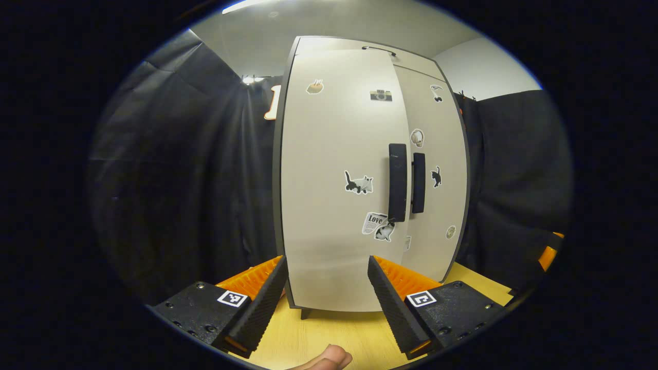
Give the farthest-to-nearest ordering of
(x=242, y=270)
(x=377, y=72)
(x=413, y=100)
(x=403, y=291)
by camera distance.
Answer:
1. (x=242, y=270)
2. (x=413, y=100)
3. (x=377, y=72)
4. (x=403, y=291)

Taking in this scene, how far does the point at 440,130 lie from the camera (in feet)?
1.118

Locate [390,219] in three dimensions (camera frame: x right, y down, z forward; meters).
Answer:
(0.109, 0.063, 0.265)

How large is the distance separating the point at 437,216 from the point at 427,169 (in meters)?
0.143

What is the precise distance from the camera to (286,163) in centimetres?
30.4

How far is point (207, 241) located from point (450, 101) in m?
1.156

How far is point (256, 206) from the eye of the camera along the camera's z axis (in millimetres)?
914

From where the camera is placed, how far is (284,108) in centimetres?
30.3

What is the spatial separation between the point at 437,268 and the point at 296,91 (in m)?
0.675

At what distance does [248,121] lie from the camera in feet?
2.869

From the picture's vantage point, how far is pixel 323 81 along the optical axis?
291 mm

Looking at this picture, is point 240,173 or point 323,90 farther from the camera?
point 240,173

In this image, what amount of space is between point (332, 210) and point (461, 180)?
38.4 centimetres

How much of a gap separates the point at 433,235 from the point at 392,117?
13.82 inches

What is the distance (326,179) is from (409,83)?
1.278 ft

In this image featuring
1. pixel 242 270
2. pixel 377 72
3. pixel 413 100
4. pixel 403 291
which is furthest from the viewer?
pixel 242 270

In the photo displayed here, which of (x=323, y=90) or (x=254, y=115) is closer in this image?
(x=323, y=90)

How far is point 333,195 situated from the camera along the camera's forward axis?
0.986ft

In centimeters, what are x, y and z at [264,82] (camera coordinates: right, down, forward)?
(-44.1, -83.7, 86.5)

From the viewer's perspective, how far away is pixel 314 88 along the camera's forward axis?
0.293 meters

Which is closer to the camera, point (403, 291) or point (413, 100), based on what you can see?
point (403, 291)

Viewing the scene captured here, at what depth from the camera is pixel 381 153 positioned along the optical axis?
0.942 feet

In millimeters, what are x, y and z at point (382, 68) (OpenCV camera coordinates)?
(130, -321, 275)
